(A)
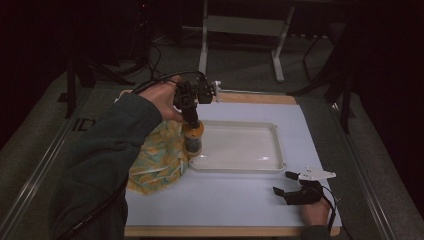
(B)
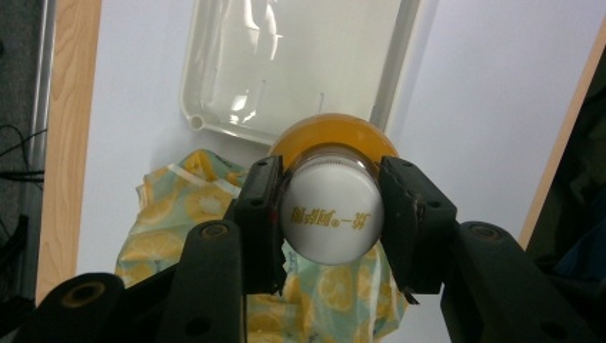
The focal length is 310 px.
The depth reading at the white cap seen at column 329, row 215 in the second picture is 91 mm.
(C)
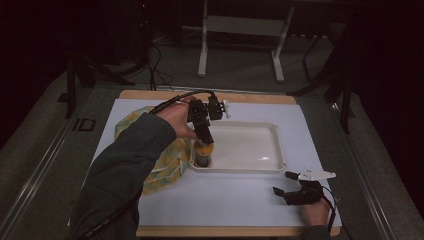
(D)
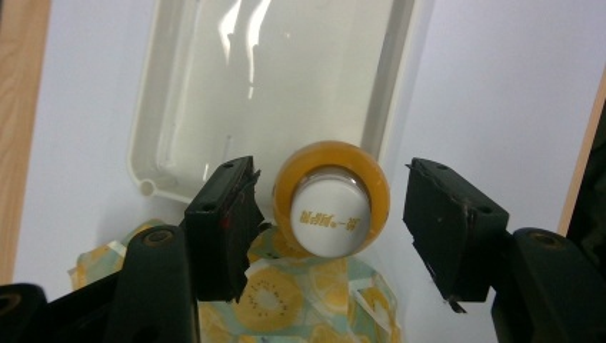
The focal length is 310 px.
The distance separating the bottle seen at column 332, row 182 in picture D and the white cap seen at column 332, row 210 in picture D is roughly 10 mm.
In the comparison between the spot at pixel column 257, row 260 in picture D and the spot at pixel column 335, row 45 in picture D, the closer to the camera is the spot at pixel column 257, row 260 in picture D.
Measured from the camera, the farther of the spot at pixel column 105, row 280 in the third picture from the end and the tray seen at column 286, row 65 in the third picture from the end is the tray seen at column 286, row 65 in the third picture from the end.
